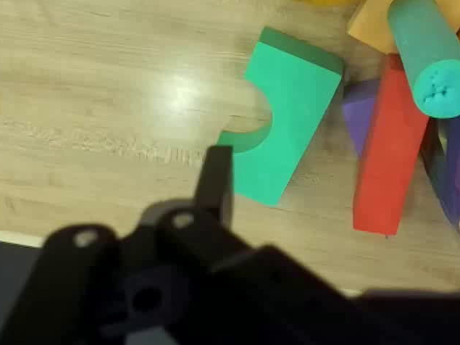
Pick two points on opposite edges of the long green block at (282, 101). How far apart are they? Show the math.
Physical span: about 15.3 cm
Opposite edges: (244, 195), (306, 43)
Span in the image = sqrt((306 - 244)^2 + (195 - 43)^2) = 164 px
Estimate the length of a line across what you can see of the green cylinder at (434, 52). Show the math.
Physical span: about 3.6 cm
Opposite edges: (404, 68), (458, 40)
Span in the image = sqrt((458 - 404)^2 + (68 - 40)^2) = 61 px
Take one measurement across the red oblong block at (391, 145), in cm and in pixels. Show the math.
Physical span: about 4.1 cm
Opposite edges: (366, 139), (418, 152)
Span in the image = sqrt((418 - 366)^2 + (152 - 139)^2) = 54 px
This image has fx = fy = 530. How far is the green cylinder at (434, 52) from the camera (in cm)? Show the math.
Depth = focal length * physical span / span in the image = 530 * 3.6 / 61 = 31.3 cm
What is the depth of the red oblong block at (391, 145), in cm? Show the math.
Depth = focal length * physical span / span in the image = 530 * 4.1 / 54 = 40.2 cm
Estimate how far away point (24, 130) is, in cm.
54.5
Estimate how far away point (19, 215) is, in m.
0.60
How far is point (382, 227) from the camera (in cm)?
44.7
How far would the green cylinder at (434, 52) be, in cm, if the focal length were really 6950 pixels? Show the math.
Depth = focal length * physical span / span in the image = 6950 * 3.6 / 61 = 410.2 cm
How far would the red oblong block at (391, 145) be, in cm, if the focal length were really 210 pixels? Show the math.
Depth = focal length * physical span / span in the image = 210 * 4.1 / 54 = 15.9 cm
